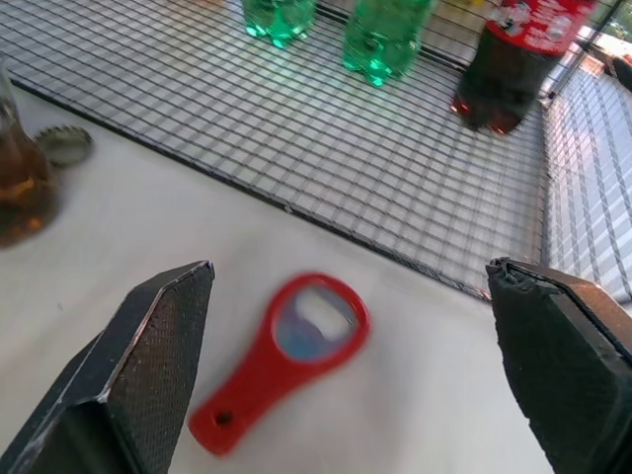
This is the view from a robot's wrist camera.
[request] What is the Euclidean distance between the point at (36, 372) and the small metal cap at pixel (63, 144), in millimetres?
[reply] 131
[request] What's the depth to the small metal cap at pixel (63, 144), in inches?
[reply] 8.5
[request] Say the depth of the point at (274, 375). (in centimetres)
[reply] 15.6
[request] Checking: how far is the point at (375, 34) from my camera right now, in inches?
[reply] 11.5
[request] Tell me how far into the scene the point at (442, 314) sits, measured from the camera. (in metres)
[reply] 0.193
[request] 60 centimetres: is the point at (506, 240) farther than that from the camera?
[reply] No.
